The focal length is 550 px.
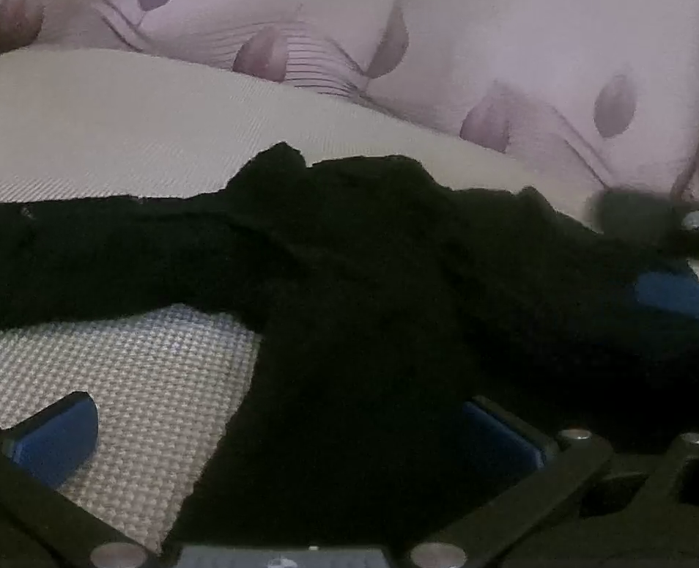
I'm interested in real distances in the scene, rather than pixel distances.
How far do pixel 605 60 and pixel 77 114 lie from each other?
552 mm

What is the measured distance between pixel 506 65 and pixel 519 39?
3.4 cm

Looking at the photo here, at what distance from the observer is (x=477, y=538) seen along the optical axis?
0.07 m

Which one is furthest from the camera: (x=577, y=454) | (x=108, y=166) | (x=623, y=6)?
(x=623, y=6)

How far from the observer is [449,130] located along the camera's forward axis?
0.60 meters

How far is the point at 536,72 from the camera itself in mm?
557

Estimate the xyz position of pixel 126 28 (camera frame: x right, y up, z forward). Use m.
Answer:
(-0.246, 0.290, 0.535)

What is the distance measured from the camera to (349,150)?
1.488 ft

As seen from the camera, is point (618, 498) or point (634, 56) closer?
point (618, 498)

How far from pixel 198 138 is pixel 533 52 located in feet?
1.25

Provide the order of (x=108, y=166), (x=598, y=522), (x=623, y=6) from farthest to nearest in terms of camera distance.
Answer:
1. (x=623, y=6)
2. (x=108, y=166)
3. (x=598, y=522)

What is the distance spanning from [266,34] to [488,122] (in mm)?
267

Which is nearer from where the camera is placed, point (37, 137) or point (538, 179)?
point (37, 137)

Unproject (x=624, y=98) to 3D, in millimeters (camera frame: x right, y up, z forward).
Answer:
(334, 215, 568)

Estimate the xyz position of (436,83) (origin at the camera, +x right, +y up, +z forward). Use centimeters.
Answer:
(9.8, 21.5, 56.2)

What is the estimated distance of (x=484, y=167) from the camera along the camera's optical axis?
53.0 centimetres

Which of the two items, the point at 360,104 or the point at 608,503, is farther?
the point at 360,104

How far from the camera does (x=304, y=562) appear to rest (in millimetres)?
61

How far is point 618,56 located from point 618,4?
0.06 meters

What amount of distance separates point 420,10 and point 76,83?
34.8 cm

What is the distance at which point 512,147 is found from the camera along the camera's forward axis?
0.61 meters

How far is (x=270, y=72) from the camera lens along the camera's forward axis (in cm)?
57.0

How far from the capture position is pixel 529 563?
2.37 inches
